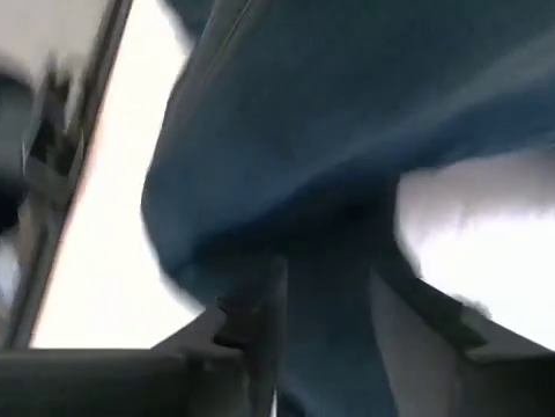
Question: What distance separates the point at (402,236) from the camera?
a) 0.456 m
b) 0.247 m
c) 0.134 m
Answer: b

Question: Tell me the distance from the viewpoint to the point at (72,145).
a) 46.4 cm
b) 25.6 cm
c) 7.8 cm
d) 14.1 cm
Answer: b

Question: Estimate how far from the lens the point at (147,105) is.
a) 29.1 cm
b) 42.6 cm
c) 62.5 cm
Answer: a

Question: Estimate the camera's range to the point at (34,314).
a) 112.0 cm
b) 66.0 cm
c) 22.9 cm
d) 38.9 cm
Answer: c

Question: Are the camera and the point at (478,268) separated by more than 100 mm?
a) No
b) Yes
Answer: b

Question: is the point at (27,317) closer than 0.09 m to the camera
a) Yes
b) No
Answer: b

